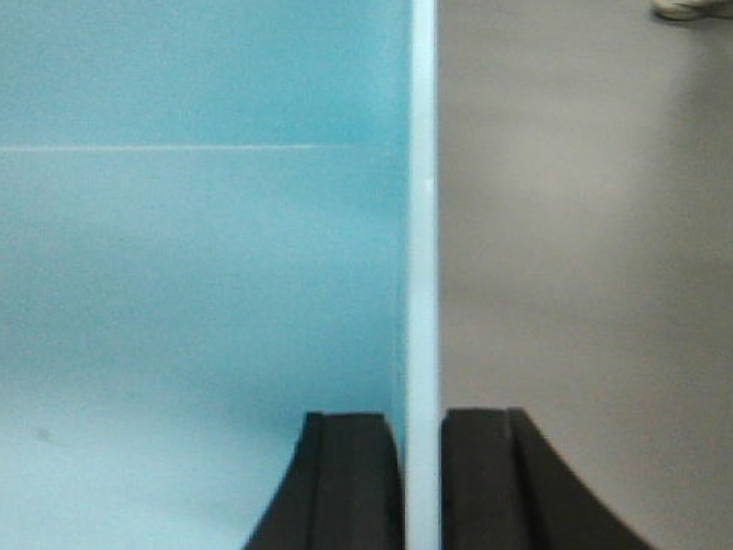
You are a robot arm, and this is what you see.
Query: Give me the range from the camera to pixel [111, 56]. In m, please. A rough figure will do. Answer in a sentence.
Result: From the viewpoint of this photo, pixel [111, 56] is 0.24 m away.
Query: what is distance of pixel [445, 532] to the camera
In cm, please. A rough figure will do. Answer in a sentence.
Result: From where the picture was taken, pixel [445, 532] is about 8 cm away.
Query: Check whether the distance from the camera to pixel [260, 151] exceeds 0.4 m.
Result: Nope
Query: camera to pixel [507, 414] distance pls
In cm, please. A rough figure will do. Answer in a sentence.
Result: From the viewpoint of this photo, pixel [507, 414] is 11 cm away.
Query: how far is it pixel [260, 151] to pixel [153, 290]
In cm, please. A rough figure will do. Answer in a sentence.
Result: Pixel [260, 151] and pixel [153, 290] are 5 cm apart.
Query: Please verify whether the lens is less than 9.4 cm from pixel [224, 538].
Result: Nope
